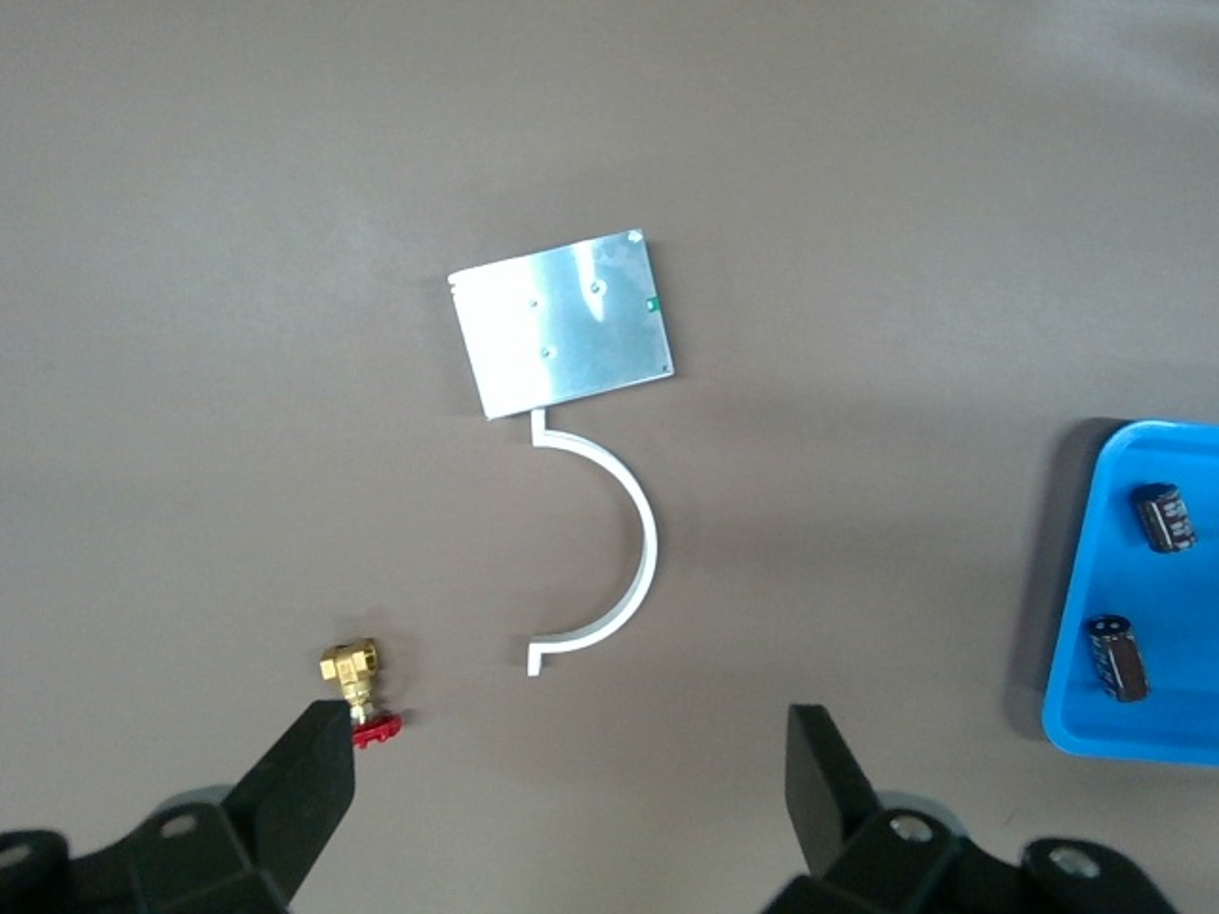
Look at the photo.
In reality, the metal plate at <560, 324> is 13cm wide.
